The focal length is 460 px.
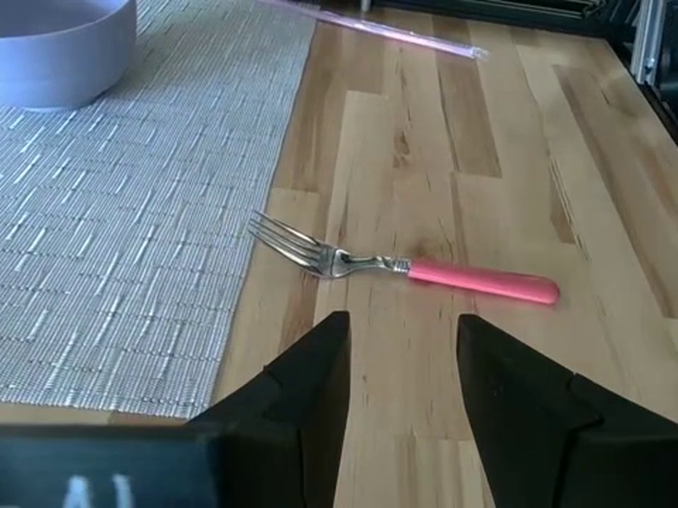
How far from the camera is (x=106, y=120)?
0.368 meters

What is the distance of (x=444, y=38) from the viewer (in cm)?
51.8

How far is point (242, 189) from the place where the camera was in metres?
0.328

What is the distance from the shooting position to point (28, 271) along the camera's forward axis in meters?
0.271

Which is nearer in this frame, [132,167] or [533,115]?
[132,167]

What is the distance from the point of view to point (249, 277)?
0.278 metres

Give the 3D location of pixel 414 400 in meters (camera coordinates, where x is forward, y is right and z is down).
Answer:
(0.233, 0.039, 0.075)

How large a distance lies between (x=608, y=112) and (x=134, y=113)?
441 mm

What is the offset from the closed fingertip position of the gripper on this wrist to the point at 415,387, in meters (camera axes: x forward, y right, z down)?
(0.129, 0.023, 0.050)

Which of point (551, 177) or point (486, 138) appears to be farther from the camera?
point (486, 138)

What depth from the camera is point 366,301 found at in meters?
0.272

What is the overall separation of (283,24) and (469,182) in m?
0.296

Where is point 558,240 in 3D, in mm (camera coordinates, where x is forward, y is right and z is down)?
(317, 158, -10)

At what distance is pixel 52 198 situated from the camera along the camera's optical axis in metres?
0.310

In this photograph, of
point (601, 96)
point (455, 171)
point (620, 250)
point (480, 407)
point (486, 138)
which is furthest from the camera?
point (601, 96)

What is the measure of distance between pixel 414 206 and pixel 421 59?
23.1 cm

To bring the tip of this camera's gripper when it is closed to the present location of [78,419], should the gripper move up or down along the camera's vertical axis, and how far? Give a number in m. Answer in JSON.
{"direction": "down", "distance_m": 0.056}

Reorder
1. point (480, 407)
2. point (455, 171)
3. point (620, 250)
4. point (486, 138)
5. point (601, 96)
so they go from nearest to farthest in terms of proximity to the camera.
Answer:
point (480, 407) → point (620, 250) → point (455, 171) → point (486, 138) → point (601, 96)

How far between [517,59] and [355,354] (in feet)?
1.368

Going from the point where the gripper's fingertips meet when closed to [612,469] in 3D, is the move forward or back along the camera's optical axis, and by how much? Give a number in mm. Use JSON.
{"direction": "back", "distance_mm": 59}

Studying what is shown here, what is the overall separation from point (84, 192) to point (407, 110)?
267 millimetres

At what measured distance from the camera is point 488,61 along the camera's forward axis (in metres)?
0.491

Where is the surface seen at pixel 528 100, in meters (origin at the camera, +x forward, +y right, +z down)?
(0.443, 0.189, -0.152)

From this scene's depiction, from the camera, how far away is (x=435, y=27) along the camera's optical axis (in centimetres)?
53.6

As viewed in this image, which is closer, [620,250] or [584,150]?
[620,250]

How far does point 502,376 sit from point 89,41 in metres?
0.352

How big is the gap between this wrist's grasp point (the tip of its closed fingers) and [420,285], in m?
0.177
